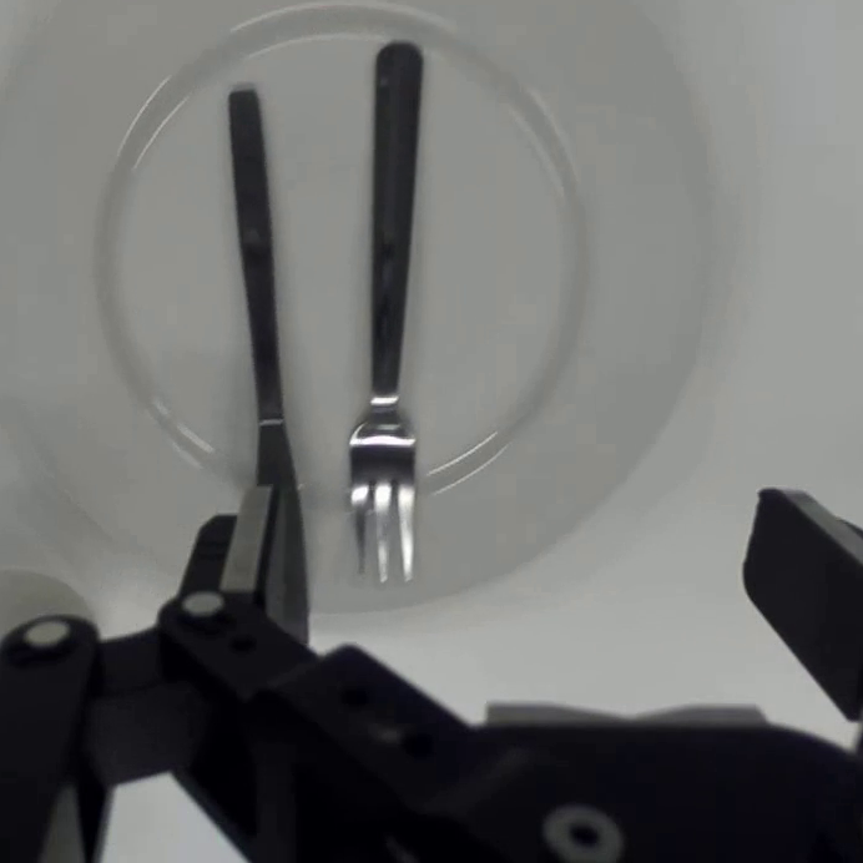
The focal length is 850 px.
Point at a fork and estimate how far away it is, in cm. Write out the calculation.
Pixel: (382, 437)
Opposite edges: (380, 583), (390, 44)
Apparent size = √((390 - 380)² + (583 - 44)²) = 539 px
Physical size ≈ 19.8 cm
Depth = focal length · physical size / apparent size = 850 · 19.8 / 539 = 31.2 cm
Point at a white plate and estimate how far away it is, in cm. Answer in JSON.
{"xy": [564, 235], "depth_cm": 31.0}
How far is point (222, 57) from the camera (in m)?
0.292
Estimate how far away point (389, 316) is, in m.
0.313
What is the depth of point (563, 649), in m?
0.370
